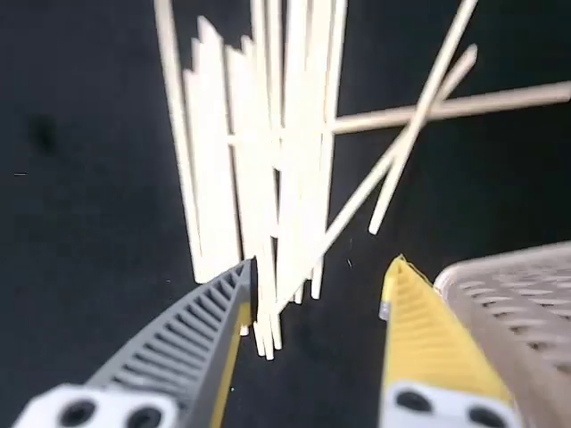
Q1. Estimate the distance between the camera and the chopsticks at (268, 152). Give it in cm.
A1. That's 24.8 cm.

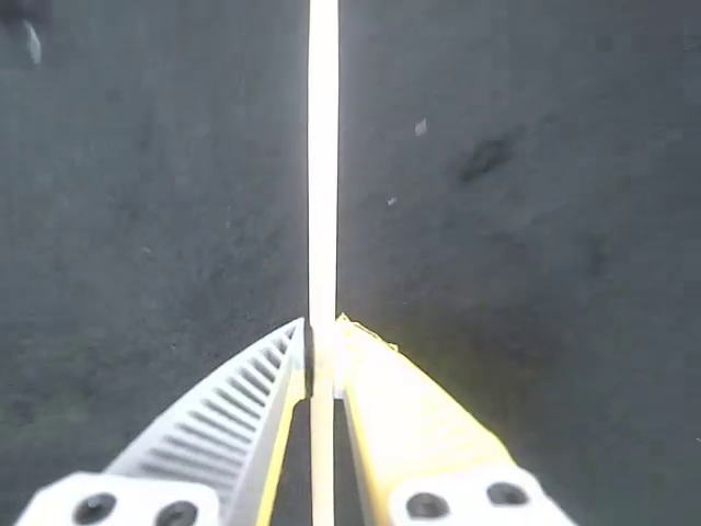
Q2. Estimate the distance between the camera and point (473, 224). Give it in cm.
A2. That's 21.5 cm.

